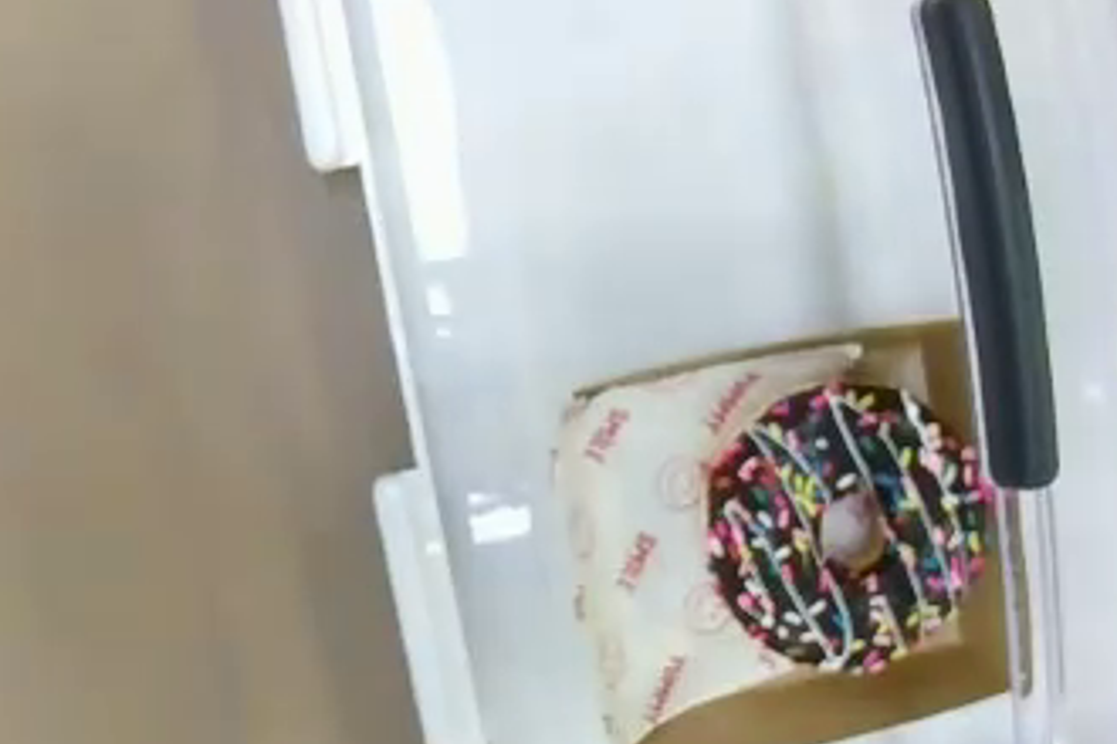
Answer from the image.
- Tell me how wide the sprinkled donut @ (x=844, y=451) is.
[A] 2.9 cm [B] 5.1 cm [C] 15.7 cm [D] 8.9 cm
- [D] 8.9 cm
- How far into the scene is the sprinkled donut @ (x=844, y=451), counting from the camera?
[A] 20.6 cm [B] 6.4 cm [C] 11.5 cm [D] 36.8 cm
- [D] 36.8 cm
